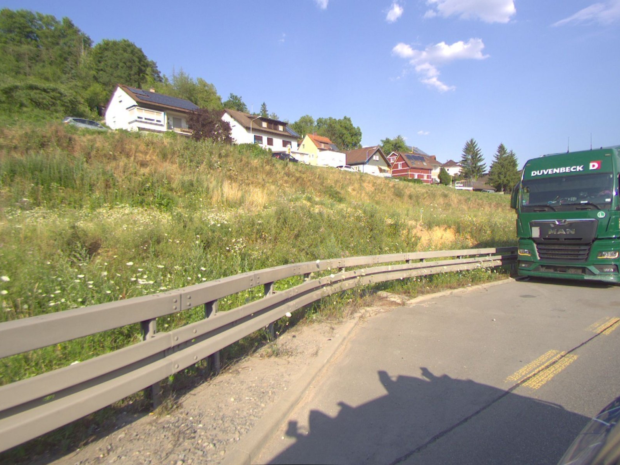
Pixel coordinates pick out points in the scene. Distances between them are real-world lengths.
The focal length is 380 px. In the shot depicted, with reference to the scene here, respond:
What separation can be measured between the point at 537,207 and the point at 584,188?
2.32 m

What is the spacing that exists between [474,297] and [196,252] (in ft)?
19.6

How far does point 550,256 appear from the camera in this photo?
10963 millimetres

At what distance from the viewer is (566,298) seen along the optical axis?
27.5 feet

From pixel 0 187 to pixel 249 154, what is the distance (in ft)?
63.5

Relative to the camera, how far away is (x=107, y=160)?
2113cm

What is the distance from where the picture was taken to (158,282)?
20.7 ft

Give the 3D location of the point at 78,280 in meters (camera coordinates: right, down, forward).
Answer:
(-3.37, 0.67, 5.48)

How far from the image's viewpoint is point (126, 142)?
23.3 m

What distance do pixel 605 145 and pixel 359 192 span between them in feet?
106

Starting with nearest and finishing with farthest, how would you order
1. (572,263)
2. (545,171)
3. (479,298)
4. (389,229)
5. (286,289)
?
(479,298) < (286,289) < (572,263) < (545,171) < (389,229)

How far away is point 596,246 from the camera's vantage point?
10.2m

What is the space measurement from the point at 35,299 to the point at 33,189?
12995mm

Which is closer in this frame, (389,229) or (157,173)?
(389,229)

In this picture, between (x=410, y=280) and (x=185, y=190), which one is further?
(x=185, y=190)

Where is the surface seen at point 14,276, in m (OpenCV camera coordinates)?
(-4.46, 0.64, 5.64)

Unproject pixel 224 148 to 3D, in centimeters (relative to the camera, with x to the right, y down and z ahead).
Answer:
(-680, -639, 3011)

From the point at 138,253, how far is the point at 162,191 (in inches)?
497

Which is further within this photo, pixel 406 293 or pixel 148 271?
pixel 406 293

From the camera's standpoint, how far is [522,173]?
37.8 feet

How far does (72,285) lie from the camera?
557 centimetres

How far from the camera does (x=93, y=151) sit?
20.4m

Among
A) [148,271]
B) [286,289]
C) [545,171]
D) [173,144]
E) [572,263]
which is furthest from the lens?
[173,144]
